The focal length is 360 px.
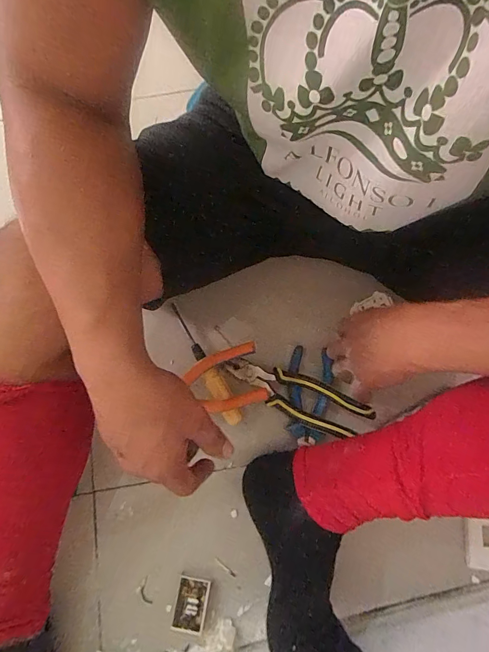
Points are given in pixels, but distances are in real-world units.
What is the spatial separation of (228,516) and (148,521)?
103 millimetres

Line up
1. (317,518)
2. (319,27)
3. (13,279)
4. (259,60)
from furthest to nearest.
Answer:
(317,518) → (13,279) → (259,60) → (319,27)

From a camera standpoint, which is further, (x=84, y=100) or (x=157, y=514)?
(x=157, y=514)

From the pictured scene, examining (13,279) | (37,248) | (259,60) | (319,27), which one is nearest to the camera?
(319,27)

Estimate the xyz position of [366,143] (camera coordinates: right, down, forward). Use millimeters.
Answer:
(91, -135, 266)

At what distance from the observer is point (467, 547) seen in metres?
0.437

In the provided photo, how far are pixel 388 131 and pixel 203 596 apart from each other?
0.500 m

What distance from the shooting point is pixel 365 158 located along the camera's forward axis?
27.4cm

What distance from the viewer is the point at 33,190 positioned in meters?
0.267

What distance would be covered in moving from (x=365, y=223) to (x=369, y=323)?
101 millimetres

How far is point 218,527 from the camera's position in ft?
1.471

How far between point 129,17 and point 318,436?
443 millimetres

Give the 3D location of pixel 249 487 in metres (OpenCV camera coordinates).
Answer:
(0.006, 0.192, 0.428)

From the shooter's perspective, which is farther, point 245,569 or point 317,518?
point 245,569

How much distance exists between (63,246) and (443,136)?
268mm

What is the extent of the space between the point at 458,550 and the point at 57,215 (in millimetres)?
561

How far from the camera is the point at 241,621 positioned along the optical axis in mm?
423

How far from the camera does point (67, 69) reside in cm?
24.9

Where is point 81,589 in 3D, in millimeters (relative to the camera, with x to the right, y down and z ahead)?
(-198, 320, 437)

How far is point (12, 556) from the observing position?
0.359 m

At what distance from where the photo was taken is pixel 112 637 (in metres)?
0.420

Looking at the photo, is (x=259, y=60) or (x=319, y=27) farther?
(x=259, y=60)

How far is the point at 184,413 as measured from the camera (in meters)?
0.301
